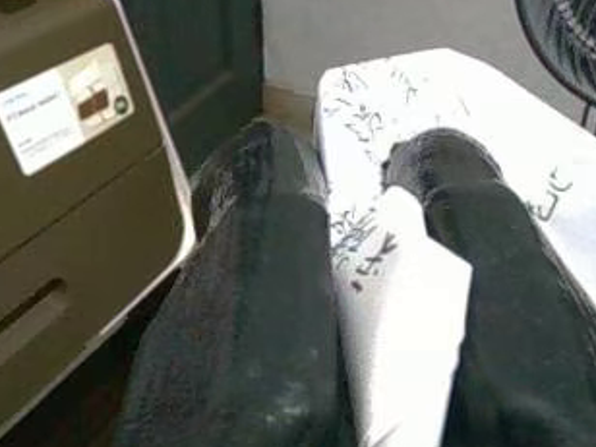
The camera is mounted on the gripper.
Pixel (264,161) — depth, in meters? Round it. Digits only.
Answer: 0.08
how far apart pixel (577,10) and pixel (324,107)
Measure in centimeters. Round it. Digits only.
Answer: 65
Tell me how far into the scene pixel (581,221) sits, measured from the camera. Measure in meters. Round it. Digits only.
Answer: 0.10
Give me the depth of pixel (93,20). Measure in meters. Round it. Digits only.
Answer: 0.51
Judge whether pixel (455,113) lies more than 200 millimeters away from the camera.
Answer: No
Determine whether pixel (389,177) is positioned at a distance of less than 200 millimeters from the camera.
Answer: Yes
